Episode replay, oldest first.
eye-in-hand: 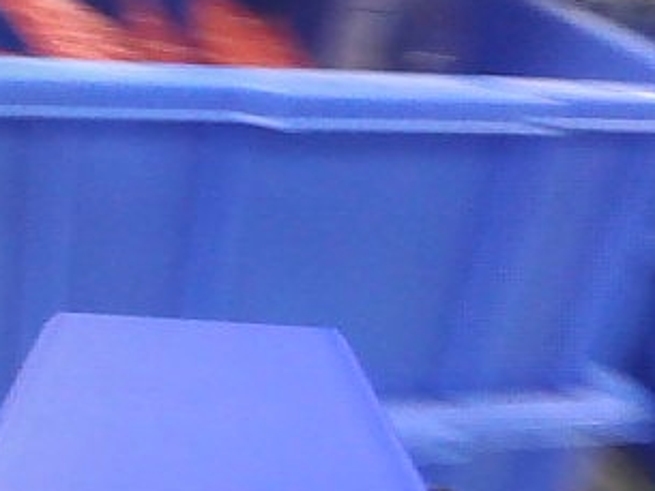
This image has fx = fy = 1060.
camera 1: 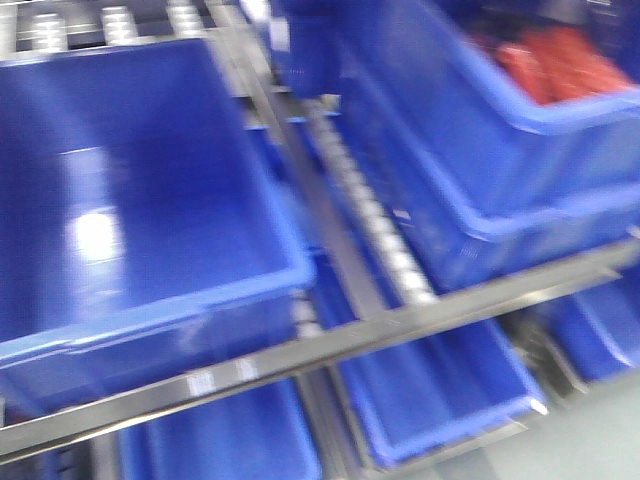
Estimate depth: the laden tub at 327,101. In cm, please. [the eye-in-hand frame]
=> 40.8
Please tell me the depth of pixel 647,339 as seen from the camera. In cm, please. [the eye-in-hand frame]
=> 69.3
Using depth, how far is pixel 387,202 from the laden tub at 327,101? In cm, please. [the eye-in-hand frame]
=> 5.7
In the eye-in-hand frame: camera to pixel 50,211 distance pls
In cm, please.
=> 39.0
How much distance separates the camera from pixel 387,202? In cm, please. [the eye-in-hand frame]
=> 44.3
